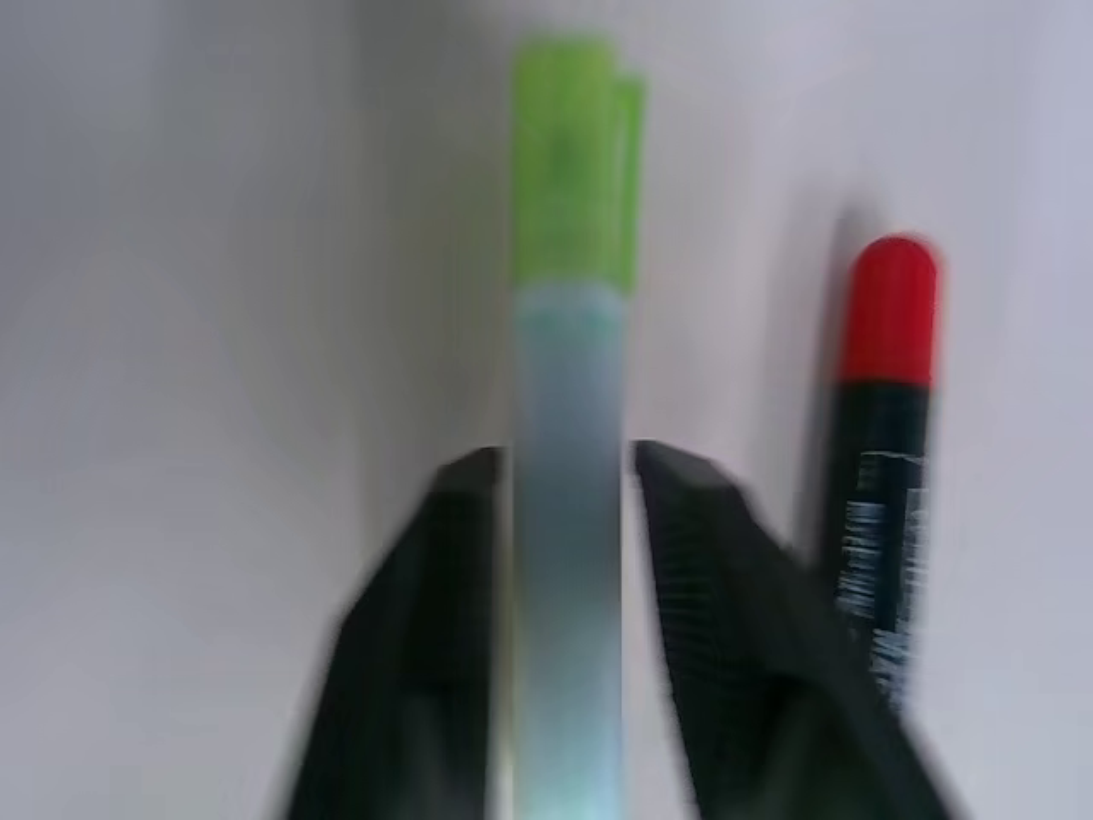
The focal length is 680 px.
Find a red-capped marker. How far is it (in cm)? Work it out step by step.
Pixel: (888, 445)
Opposite edges: (826, 466), (926, 475)
Size in the image = sqrt((926 - 826)^2 + (475 - 466)^2) = 100 px
True size: about 1.7 cm
Distance from the camera = focal length * true size / size in the image = 680 * 1.7 / 100 = 11.6 cm
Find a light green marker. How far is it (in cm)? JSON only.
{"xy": [574, 342], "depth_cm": 9.0}
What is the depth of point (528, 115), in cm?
8.6
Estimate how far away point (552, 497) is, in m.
0.091
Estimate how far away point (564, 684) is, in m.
0.092
